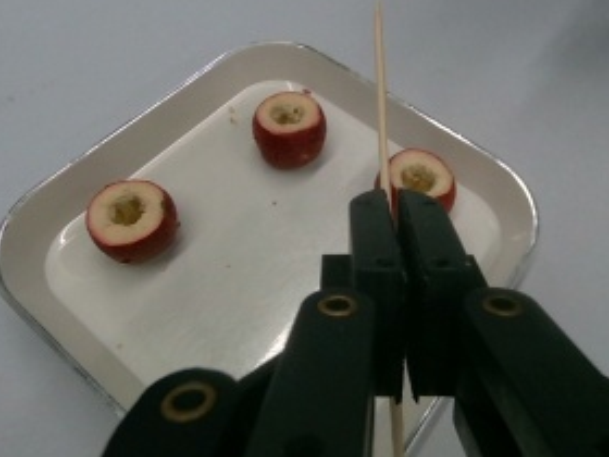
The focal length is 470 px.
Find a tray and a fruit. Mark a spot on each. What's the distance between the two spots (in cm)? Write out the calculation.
Tray: pixel (188, 310), depth ≈ 16.1 cm
Fruit: pixel (131, 218), depth ≈ 16.7 cm
Offset across the image ≈ 3.8 cm
Depth offset = 16.7 - 16.1 = 0.6 cm
Total distance = √(offset across the image² + depth offset²) = √(3.8² + 0.6²) = 3.8 cm
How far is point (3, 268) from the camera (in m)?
0.149
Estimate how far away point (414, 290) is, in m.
0.081
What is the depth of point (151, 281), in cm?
16.6
